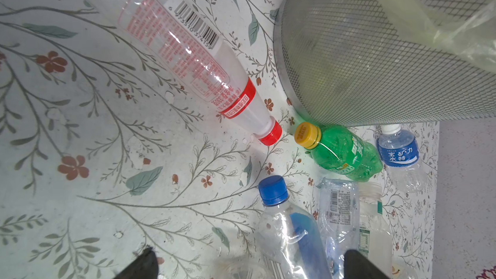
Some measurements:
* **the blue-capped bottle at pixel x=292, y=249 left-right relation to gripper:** Right.
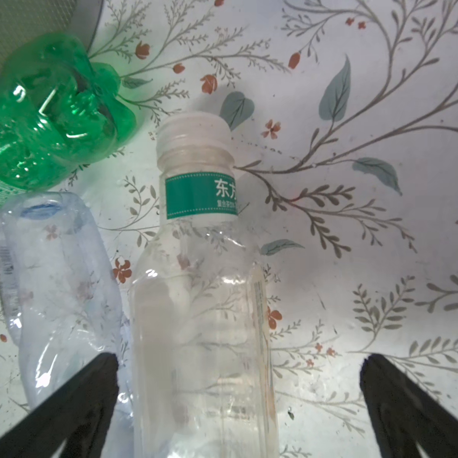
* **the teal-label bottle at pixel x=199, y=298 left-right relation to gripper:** Left.
